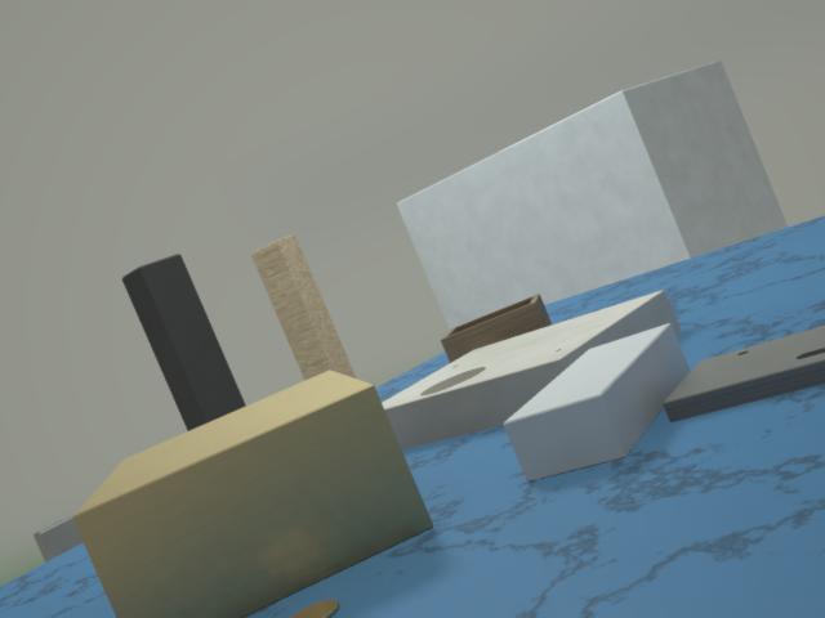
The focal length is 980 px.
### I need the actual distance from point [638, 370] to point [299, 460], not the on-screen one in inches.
6.8

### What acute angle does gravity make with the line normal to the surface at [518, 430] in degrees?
90

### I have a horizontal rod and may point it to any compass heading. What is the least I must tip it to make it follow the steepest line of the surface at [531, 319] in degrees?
90

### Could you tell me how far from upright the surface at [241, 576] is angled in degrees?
0

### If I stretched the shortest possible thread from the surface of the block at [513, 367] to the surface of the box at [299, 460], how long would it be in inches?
1.4

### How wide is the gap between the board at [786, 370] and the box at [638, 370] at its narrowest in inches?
0.4

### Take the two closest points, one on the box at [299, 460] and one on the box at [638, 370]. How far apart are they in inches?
1.9

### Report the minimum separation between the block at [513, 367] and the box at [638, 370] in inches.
0.7

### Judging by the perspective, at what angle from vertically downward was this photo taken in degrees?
87

